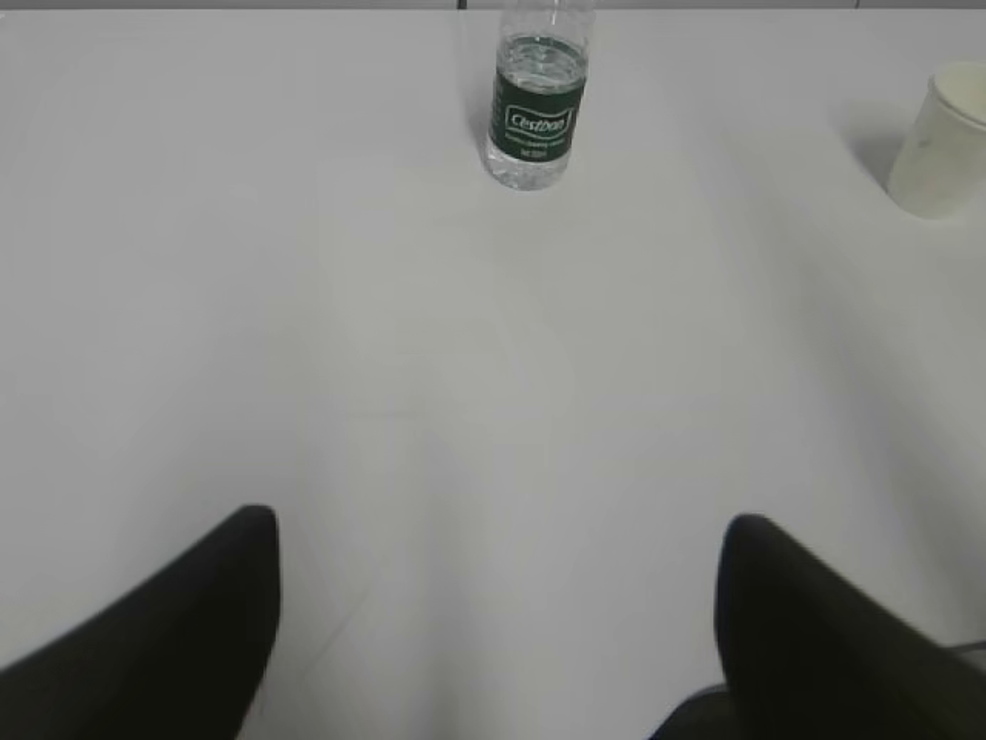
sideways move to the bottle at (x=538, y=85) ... 2.2 centimeters to the right.
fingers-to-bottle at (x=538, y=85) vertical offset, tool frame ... 5.4 centimeters up.
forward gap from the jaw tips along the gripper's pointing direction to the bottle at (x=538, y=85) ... 38.2 centimeters.
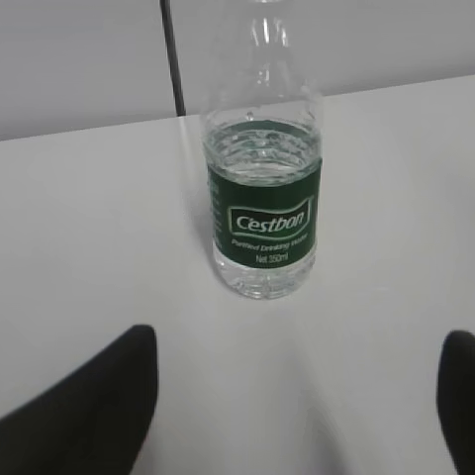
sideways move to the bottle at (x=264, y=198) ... 1.6 centimeters to the left.
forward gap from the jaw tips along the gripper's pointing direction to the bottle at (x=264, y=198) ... 11.1 centimeters.
